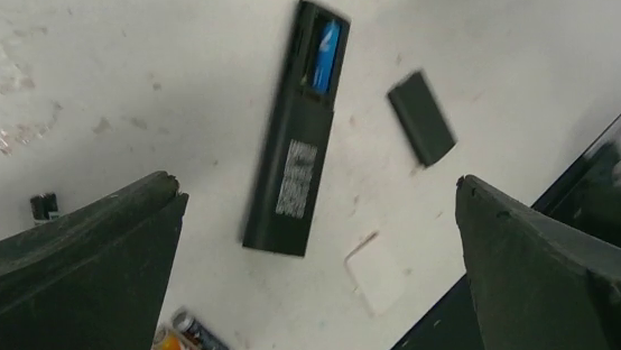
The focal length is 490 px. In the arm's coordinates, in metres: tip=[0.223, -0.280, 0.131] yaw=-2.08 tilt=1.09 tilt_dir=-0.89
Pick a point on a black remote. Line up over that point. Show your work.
Black remote: pixel (300, 147)
Going straight down, the gripper lands at: (182, 174)
Offset right in the image: about 0.063 m
Offset up in the image: about 0.016 m
Image right, in the arm's axes = (cos(yaw), sin(yaw)) = (cos(-2.08), sin(-2.08)) = (-0.487, -0.873)
Image up, in the arm's axes = (-sin(yaw), cos(yaw)) = (0.873, -0.487)
Move = offset right * image right + offset up * image up = 0.063 * (-0.487, -0.873) + 0.016 * (0.873, -0.487) = (-0.017, -0.063) m
New position = tip + move = (0.223, -0.280) + (-0.017, -0.063) = (0.206, -0.343) m
Distance to move = sqrt((-0.017)^2 + (-0.063)^2) = 0.065 m
Lined up to begin with (within 0.02 m)? 0.065 >= 0.02, so no
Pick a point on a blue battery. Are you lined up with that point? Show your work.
Blue battery: pixel (325, 55)
Going straight down, the gripper lands at: (182, 174)
Offset right in the image: about 0.081 m
Offset up in the image: about 0.072 m
Image right, in the arm's axes = (cos(yaw), sin(yaw)) = (cos(-2.08), sin(-2.08)) = (-0.487, -0.873)
Image up, in the arm's axes = (-sin(yaw), cos(yaw)) = (0.873, -0.487)
Move = offset right * image right + offset up * image up = 0.081 * (-0.487, -0.873) + 0.072 * (0.873, -0.487) = (0.023, -0.106) m
New position = tip + move = (0.223, -0.280) + (0.023, -0.106) = (0.246, -0.386) m
Distance to move = sqrt(0.023^2 + (-0.106)^2) = 0.108 m
Lined up (within 0.02 m)? 0.108 >= 0.02, so no
